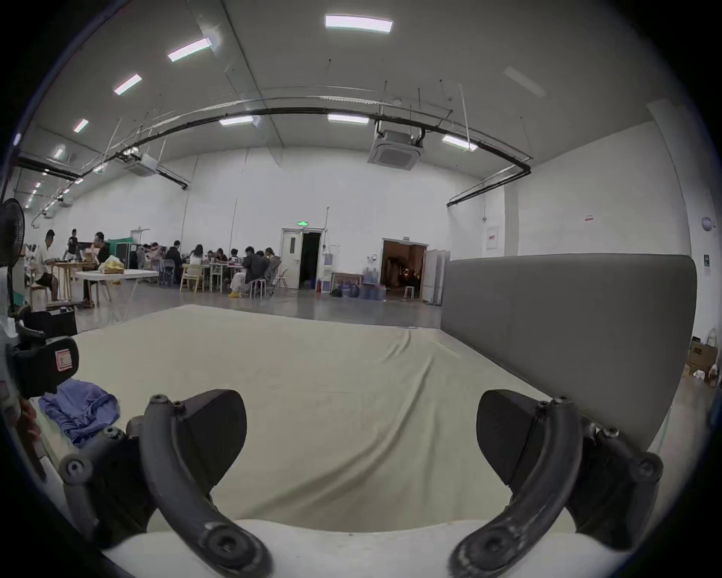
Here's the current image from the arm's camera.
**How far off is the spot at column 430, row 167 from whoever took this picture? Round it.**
23 ft.

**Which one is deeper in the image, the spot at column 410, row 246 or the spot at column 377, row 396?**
The spot at column 410, row 246.

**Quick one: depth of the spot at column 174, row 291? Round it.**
13 ft.

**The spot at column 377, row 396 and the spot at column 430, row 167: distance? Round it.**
28 ft.

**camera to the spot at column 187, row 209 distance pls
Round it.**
20 ft.

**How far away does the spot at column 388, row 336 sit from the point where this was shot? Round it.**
4 ft.

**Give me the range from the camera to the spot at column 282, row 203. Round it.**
22 ft.

